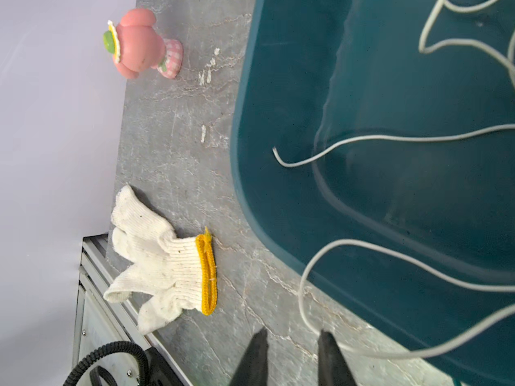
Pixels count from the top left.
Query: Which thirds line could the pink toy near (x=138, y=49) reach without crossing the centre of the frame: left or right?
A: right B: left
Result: B
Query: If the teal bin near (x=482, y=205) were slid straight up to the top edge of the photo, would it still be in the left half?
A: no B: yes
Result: A
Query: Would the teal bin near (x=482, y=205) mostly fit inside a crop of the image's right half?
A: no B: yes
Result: B
